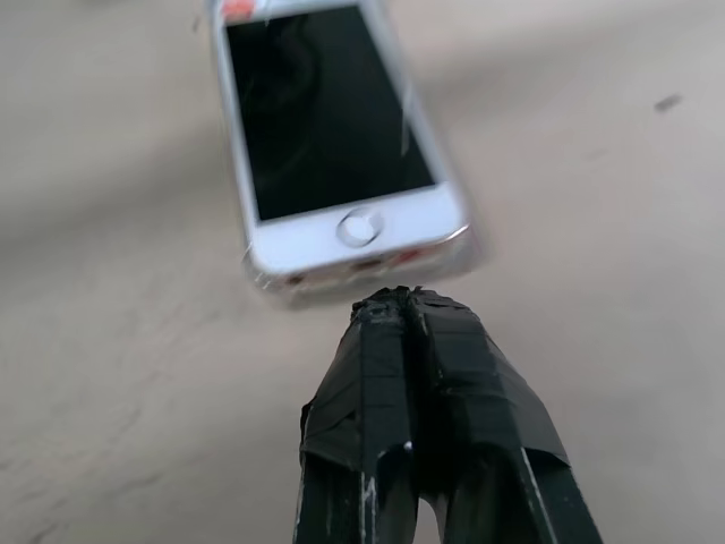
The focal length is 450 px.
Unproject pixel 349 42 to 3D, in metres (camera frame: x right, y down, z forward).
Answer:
(-0.003, -0.077, 0.150)

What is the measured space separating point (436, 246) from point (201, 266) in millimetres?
66

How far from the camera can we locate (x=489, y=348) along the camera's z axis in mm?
70

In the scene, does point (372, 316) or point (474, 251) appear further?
point (474, 251)

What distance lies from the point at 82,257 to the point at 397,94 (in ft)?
0.35

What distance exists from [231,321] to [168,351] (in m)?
0.02

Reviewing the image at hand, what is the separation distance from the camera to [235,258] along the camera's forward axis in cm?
12.7

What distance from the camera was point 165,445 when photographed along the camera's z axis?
10.6cm

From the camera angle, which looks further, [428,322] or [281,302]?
[281,302]

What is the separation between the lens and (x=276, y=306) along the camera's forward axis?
0.12m

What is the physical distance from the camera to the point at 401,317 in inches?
3.13

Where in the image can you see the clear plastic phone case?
(267, 283)

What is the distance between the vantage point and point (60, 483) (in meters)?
0.10

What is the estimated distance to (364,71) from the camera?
0.473 feet

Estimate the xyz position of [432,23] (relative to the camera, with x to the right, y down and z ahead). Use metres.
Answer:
(0.027, -0.089, 0.160)

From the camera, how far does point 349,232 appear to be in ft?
0.39

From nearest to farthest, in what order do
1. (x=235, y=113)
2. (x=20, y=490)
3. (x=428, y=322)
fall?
(x=428, y=322)
(x=20, y=490)
(x=235, y=113)
